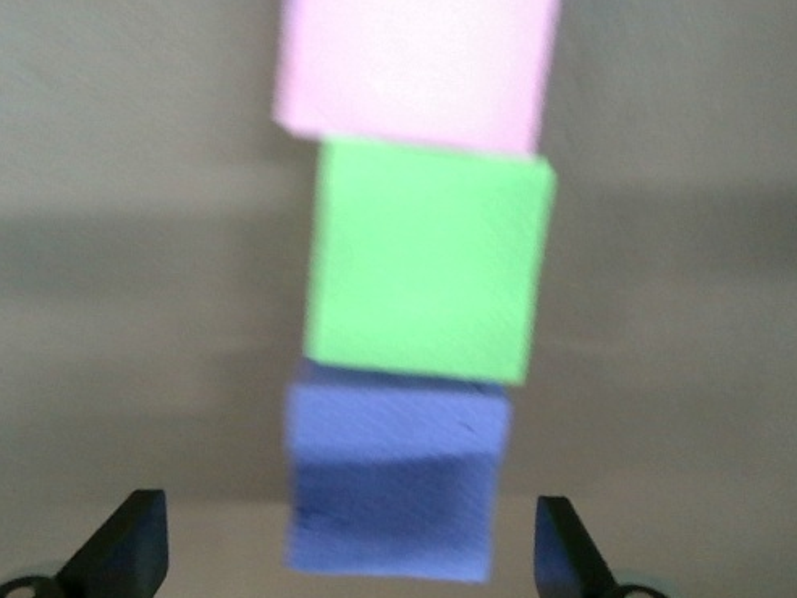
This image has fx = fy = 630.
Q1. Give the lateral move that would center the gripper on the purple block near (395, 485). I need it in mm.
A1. right 11 millimeters

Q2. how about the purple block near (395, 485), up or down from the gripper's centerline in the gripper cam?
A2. up

